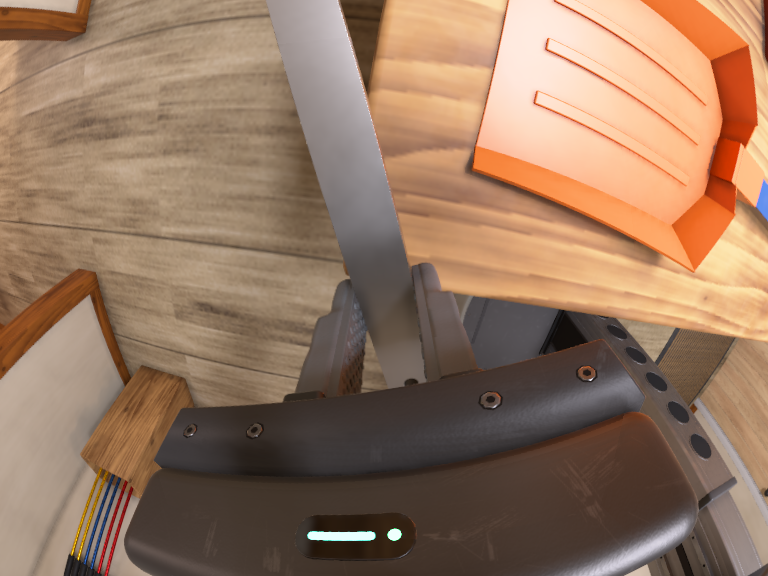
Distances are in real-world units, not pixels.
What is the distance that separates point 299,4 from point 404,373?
16.9 centimetres

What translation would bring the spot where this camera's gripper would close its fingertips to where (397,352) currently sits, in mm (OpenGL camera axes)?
(4, -30, 1)

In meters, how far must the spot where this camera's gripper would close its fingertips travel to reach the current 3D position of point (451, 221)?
0.085

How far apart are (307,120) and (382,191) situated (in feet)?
0.126

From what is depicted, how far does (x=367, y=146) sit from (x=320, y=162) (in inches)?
0.71

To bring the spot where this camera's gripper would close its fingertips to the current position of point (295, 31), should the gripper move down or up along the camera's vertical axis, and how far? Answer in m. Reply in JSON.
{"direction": "up", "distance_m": 0.091}

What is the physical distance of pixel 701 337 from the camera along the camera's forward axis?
121.0cm

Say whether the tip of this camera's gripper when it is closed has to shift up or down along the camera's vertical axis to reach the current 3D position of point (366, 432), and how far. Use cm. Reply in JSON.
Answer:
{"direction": "down", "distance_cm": 2.7}

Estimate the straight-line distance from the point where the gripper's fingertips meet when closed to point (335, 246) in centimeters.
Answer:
88.0

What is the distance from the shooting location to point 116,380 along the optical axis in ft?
4.107

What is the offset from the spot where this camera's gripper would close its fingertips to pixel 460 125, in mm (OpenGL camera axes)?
(45, 102, -26)

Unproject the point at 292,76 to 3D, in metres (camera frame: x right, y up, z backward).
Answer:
(-0.032, 0.075, -0.093)

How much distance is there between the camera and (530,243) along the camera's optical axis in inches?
8.49

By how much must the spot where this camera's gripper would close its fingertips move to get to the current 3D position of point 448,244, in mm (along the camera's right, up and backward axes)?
(42, 31, -65)

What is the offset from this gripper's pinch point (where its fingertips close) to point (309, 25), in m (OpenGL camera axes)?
(-0.028, 0.093, 0.069)

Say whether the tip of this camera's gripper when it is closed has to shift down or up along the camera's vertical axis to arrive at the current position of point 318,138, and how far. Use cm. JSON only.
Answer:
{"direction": "up", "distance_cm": 5.4}

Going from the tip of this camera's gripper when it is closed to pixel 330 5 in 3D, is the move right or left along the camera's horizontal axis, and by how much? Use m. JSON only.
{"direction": "left", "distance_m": 0.021}

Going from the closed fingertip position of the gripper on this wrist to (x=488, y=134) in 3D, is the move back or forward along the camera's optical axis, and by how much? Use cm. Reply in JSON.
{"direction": "forward", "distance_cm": 2.5}

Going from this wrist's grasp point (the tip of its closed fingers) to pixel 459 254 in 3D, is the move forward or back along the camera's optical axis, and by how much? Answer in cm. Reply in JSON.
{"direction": "forward", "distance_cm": 6.9}

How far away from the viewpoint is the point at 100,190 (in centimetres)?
88.0
